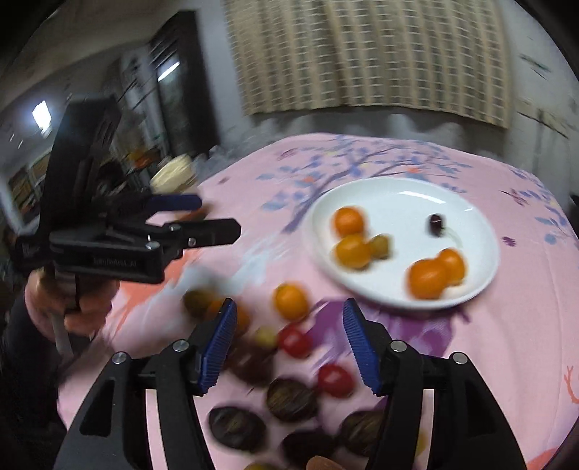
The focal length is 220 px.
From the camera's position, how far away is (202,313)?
211 millimetres

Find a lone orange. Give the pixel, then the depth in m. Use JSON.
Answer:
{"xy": [291, 302], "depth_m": 0.193}

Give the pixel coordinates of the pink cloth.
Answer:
[507, 344]

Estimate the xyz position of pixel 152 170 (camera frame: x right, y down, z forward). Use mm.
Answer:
(-1805, -986, 2377)

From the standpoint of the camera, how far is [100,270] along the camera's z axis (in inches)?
3.30

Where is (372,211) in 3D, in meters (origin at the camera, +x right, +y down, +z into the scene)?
(0.122, -0.052, 0.315)

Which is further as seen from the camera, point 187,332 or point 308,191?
point 308,191

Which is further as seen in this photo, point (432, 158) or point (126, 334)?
point (432, 158)

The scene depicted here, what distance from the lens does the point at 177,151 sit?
5.218 ft

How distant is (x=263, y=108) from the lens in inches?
43.38

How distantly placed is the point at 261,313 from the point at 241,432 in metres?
0.126

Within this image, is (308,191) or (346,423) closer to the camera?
(346,423)

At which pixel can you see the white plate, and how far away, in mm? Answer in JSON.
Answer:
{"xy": [481, 275], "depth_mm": 170}

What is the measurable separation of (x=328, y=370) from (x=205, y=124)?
5.625 ft

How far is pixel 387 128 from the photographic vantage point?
89.3cm

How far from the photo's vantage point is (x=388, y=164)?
43.7cm

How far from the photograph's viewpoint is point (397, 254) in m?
0.244

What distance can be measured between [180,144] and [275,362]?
1.853m

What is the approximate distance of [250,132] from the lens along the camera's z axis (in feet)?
4.001

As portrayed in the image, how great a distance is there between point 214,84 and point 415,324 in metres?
1.771
